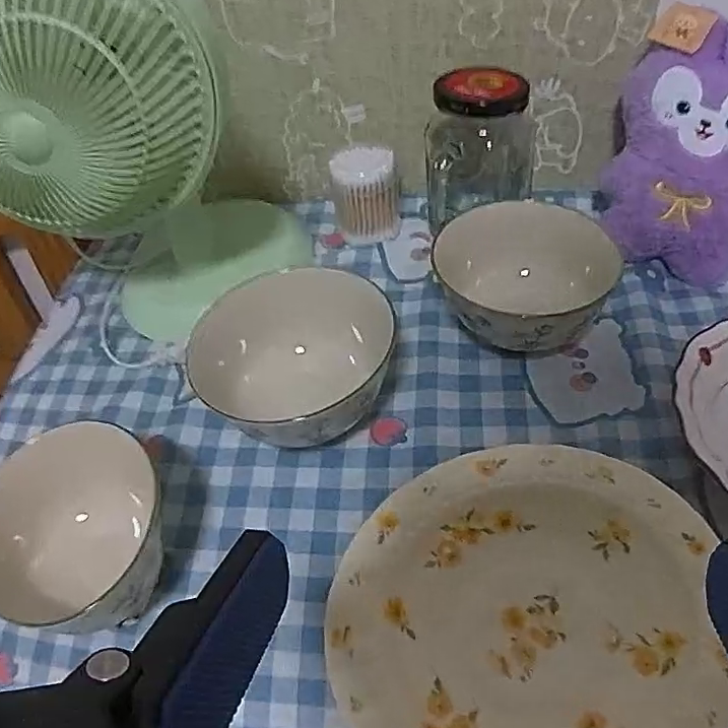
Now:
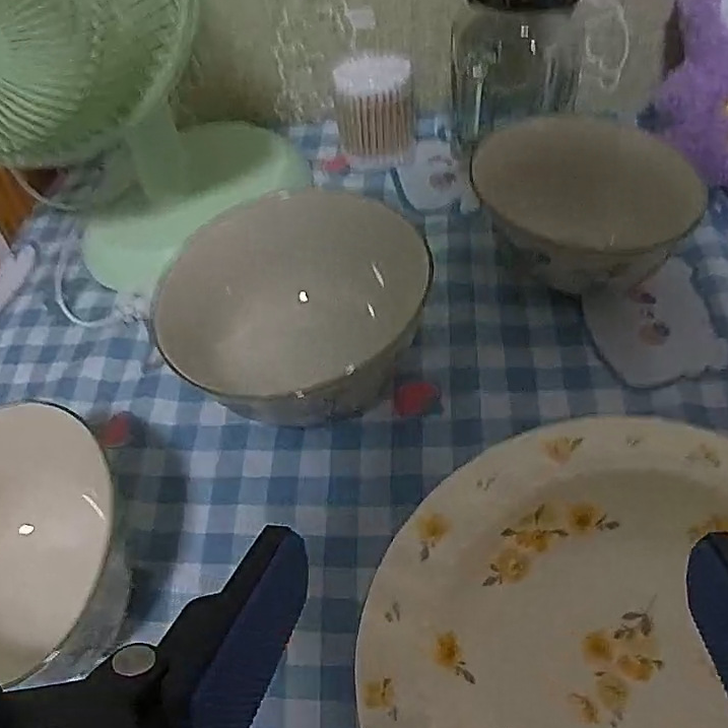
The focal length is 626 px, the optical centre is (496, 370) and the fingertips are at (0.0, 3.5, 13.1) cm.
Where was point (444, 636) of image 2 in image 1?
[393, 600]
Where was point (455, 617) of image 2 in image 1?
[402, 588]
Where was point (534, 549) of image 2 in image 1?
[466, 542]
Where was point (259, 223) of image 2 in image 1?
[268, 292]
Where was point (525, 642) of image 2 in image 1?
[455, 611]
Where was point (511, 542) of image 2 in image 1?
[447, 535]
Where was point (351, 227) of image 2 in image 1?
[338, 297]
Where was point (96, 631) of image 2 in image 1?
[133, 592]
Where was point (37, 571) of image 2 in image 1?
[88, 549]
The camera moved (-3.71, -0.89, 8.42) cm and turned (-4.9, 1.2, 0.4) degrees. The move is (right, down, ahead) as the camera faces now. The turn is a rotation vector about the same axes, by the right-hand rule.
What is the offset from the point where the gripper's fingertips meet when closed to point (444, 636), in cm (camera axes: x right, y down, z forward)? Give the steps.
Same point in image 1: (393, 600)
Lens distortion: large, but it mostly cancels out here
Without the rotation = (393, 600) rotated by (4.9, -1.2, -0.4) degrees = (384, 542)
Parallax in y = 542 - 636 = -94 px
Pixels from centre = 542 - 370 = 172 px
Depth = (focal length * move down - pixels from centre * move ahead) / parallax = (626 * (-0.89) - 172 * 8.42) / (-94) = (-557.14 - 1448.24) / (-94) = -2005.38 / (-94) = 21.3 cm
Right of the camera ≈ -1.9 cm
Down from the camera ≈ 9.8 cm
From the fingertips = (right, down, depth) - fingertips = (-1.9, 9.8, 21.3) - (0.0, 3.5, 13.1) = (-1.9, 6.3, 8.2) cm
Between the fingers? no
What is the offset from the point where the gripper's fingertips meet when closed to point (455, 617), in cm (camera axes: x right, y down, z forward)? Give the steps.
Same point in image 1: (402, 588)
Lens distortion: small
Without the rotation = (402, 588) rotated by (4.9, -1.2, -0.4) degrees = (392, 531)
Parallax in y = 531 - 617 = -86 px
Pixels from centre = 531 - 370 = 161 px
Depth = (focal length * move down - pixels from centre * move ahead) / parallax = (626 * (-0.89) - 161 * 8.42) / (-86) = (-557.14 - 1355.62) / (-86) = -1912.76 / (-86) = 22.2 cm
Right of the camera ≈ -1.5 cm
Down from the camera ≈ 9.4 cm
From the fingertips = (right, down, depth) - fingertips = (-1.5, 9.4, 22.2) - (0.0, 3.5, 13.1) = (-1.5, 5.9, 9.1) cm
Between the fingers? no
